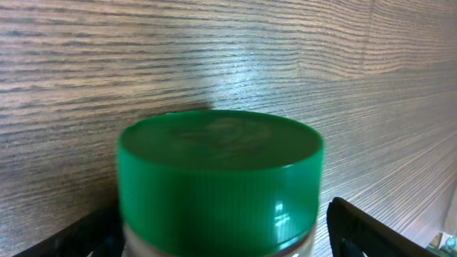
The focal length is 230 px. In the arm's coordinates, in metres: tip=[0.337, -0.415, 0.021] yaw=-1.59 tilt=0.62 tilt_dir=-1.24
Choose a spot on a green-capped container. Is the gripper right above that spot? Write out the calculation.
Green-capped container: pixel (189, 217)
Spot straight below the gripper: (194, 181)
Error right in the picture: about -0.025 m
Error up in the picture: about 0.020 m, after correcting for the viewing angle (in raw pixels, the point is below the landing spot)
Picture right, in the arm's axes = (cos(yaw), sin(yaw)) = (cos(-1.59), sin(-1.59)) = (-0.019, -1.000)
Picture up, in the arm's axes = (-sin(yaw), cos(yaw)) = (1.000, -0.019)
Move = error right * picture right + error up * picture up = -0.025 * (-0.019, -1.000) + 0.020 * (1.000, -0.019) = (0.020, 0.025) m
Target = tip + move = (0.337, -0.415) + (0.020, 0.025) = (0.357, -0.390) m
Length of the move = sqrt(0.020^2 + 0.025^2) = 0.032 m
Lined up (within 0.02 m)? 0.032 >= 0.02, so no
